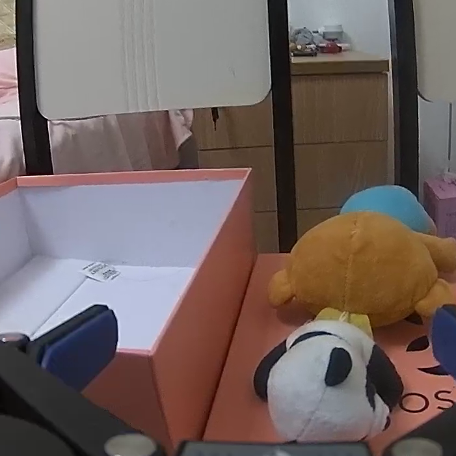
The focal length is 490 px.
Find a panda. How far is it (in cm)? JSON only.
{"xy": [327, 382], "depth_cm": 20.7}
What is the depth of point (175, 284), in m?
0.50
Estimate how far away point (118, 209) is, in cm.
52.3
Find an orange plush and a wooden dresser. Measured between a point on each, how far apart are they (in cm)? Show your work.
Orange plush: pixel (360, 262), depth ≈ 31.2 cm
Wooden dresser: pixel (342, 121), depth ≈ 95.6 cm
Gap across the image ≈ 20.9 cm
Depth gap = 95.6 − 31.2 = 64.4 cm
Distance = √(gap across the image² + depth gap²) = √(20.9² + 64.4²) = 67.7 cm
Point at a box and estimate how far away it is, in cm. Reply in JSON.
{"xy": [2, 262], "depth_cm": 49.2}
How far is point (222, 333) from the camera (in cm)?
32.3
